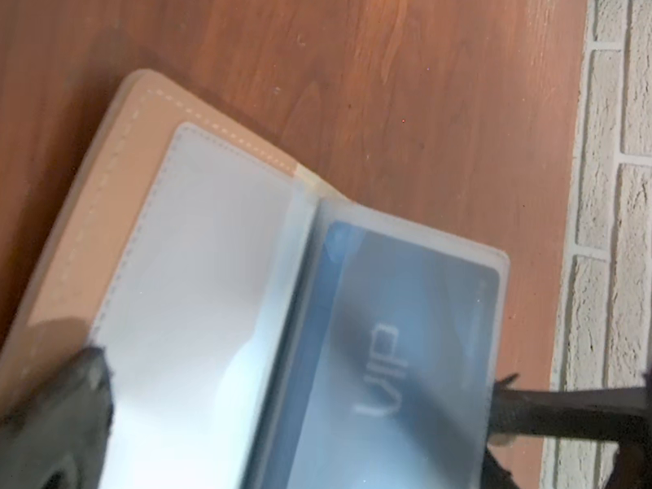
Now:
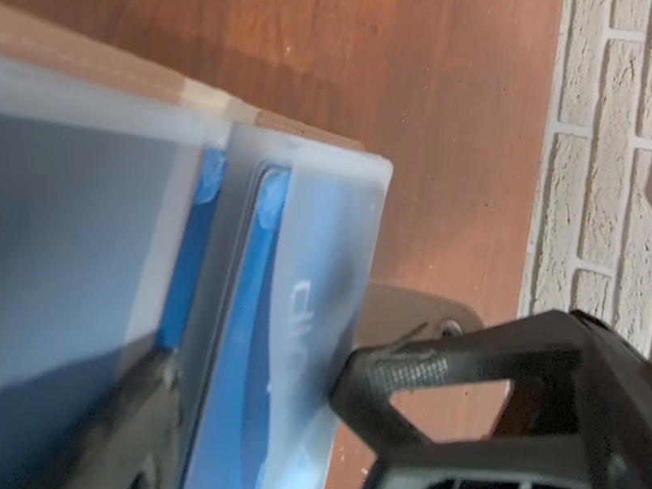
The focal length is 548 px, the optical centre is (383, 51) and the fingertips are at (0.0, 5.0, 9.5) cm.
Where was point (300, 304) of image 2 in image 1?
[385, 345]
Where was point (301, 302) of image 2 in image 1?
[386, 343]
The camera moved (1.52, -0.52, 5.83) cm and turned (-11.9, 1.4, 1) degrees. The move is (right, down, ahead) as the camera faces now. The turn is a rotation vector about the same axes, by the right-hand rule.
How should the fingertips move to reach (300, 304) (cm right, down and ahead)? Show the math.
Same point in image 1: (385, 345)
Lens distortion: small, but non-square pixels can throw off triangulation
Depth: about 13.1 cm
Right of the camera: about -2.0 cm
Down from the camera: about 5.7 cm
Offset = (right, down, depth) - fingertips = (-2.0, 5.7, 13.1) - (0.0, 5.0, 9.5) = (-2.0, 0.7, 3.6) cm
Would closing now pinch that exact spot? no
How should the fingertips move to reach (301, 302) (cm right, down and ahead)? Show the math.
Same point in image 1: (386, 343)
Lens distortion: small, but non-square pixels can throw off triangulation
Depth: about 13.1 cm
Right of the camera: about -2.0 cm
Down from the camera: about 5.6 cm
Offset = (right, down, depth) - fingertips = (-2.0, 5.6, 13.1) - (0.0, 5.0, 9.5) = (-2.0, 0.6, 3.6) cm
Would closing now pinch that exact spot? no
